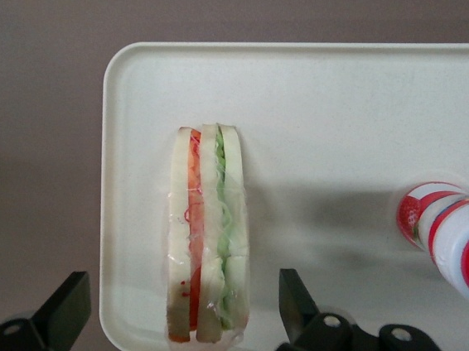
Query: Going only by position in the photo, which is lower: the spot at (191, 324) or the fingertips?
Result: the spot at (191, 324)
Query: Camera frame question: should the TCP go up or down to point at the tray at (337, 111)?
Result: up
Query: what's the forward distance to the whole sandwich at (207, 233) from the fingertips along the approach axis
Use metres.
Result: approximately 0.021 m
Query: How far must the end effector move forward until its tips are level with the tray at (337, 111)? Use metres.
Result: approximately 0.083 m
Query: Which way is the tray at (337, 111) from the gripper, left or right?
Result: right
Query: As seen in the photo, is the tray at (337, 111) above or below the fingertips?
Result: above
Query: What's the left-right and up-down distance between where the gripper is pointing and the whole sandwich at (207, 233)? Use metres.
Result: right 0.013 m, up 0.005 m
